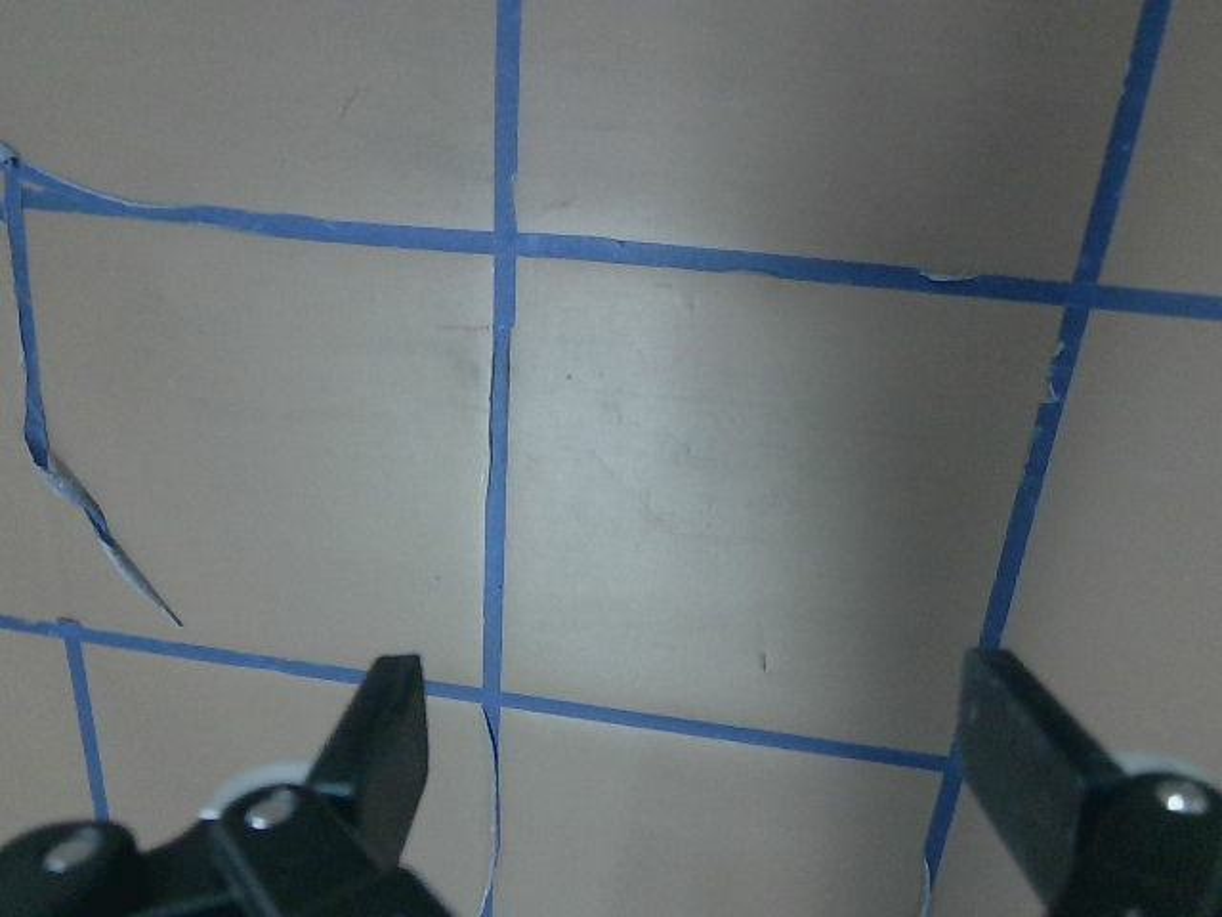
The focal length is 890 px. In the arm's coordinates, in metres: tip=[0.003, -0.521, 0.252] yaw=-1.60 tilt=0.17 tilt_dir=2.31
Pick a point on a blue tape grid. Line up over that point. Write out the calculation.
Blue tape grid: at (44, 191)
Where the gripper would land: (732, 365)
Offset right in the picture ~ -0.313 m
Offset up in the picture ~ 0.078 m
Picture right, in the arm's axes = (cos(yaw), sin(yaw)) = (cos(-1.60), sin(-1.60)) = (-0.029, -1.000)
Picture up, in the arm's axes = (-sin(yaw), cos(yaw)) = (1.000, -0.029)
Move = offset right * picture right + offset up * picture up = -0.313 * (-0.029, -1.000) + 0.078 * (1.000, -0.029) = (0.087, 0.311) m
Goal = tip + move = (0.003, -0.521) + (0.087, 0.311) = (0.090, -0.210) m
Length of the move = sqrt(0.087**2 + 0.311**2) = 0.323 m
Lined up before moving (within 0.02 m)? 0.323 >= 0.02, so no
